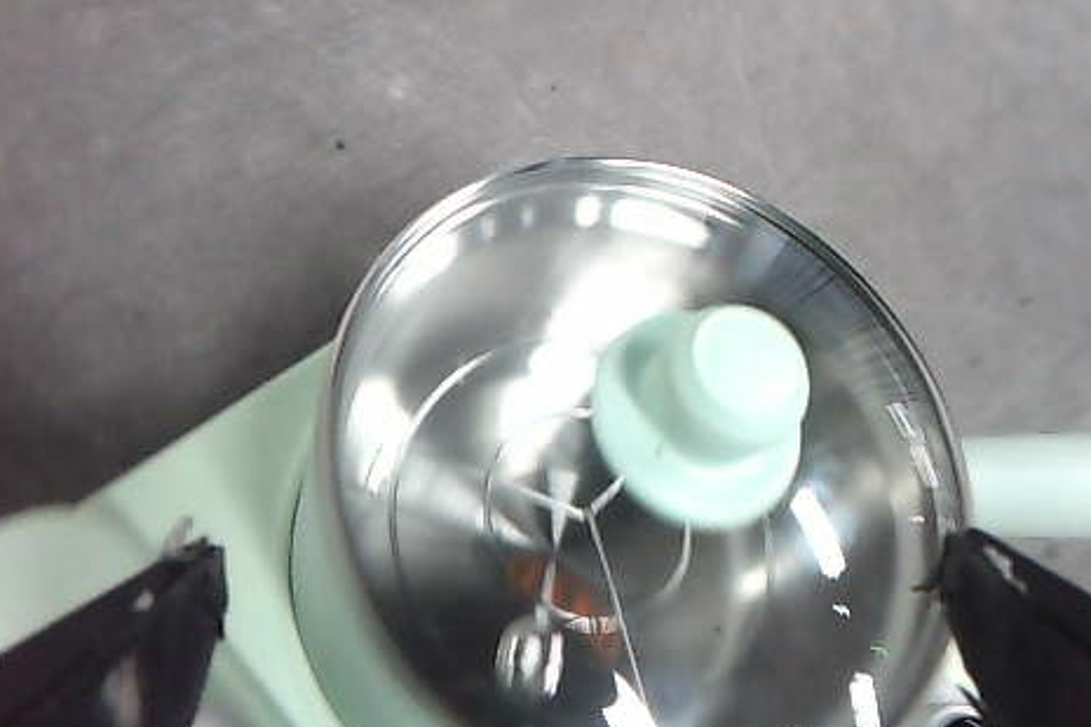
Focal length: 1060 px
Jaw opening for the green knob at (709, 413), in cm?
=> 4.4 cm
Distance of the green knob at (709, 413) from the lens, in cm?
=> 21.1 cm
